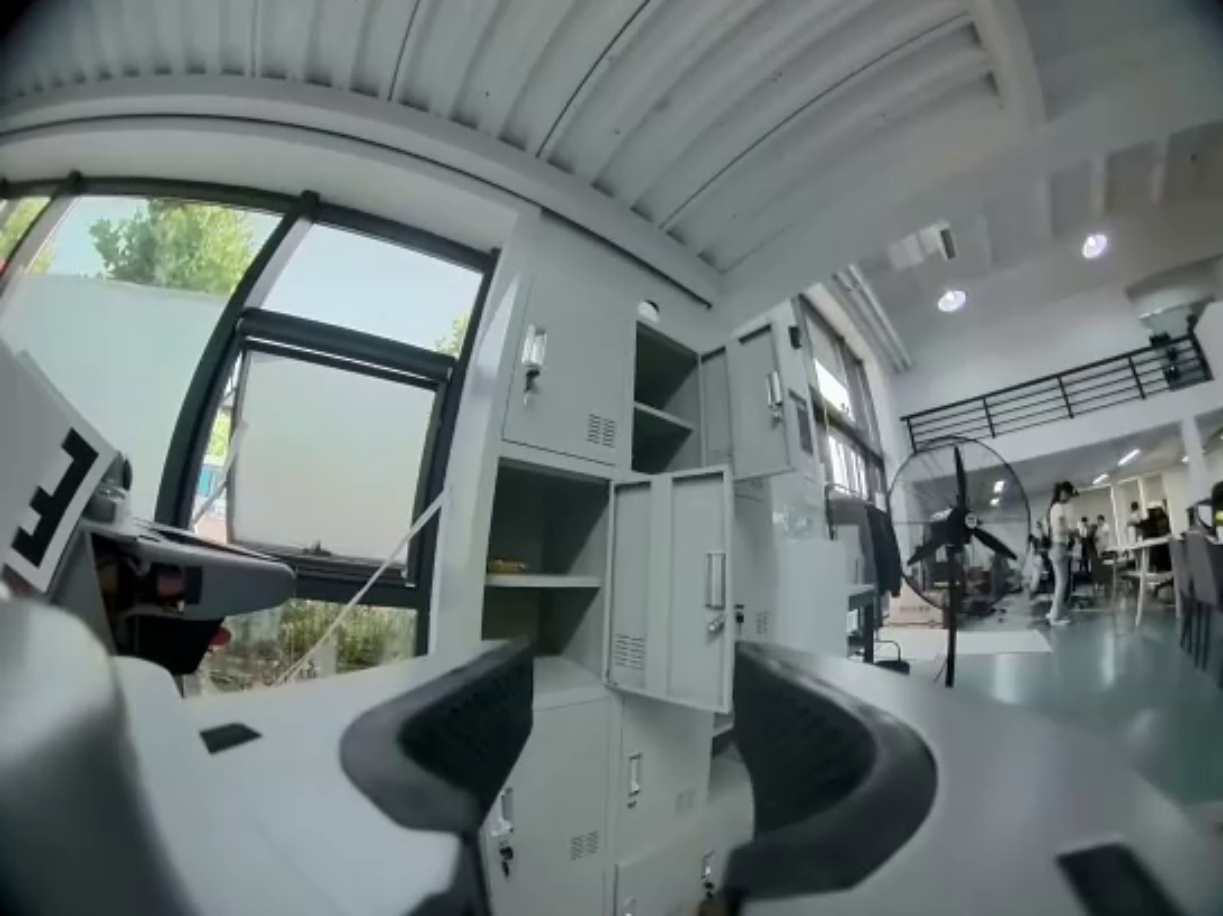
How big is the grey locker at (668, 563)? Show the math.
True size: about 40.7 cm
Opposite edges: (668, 475), (668, 699)
Size in pixels = 699 - 475 = 224 px
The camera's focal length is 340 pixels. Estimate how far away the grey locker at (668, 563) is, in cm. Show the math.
Depth = focal length * true size / size in pixels = 340 * 40.7 / 224 = 61.8 cm
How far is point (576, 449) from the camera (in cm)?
66.9
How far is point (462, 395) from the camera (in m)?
1.153
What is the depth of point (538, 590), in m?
0.948
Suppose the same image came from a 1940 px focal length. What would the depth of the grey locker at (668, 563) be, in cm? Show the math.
Depth = focal length * true size / size in pixels = 1940 * 40.7 / 224 = 352.5 cm
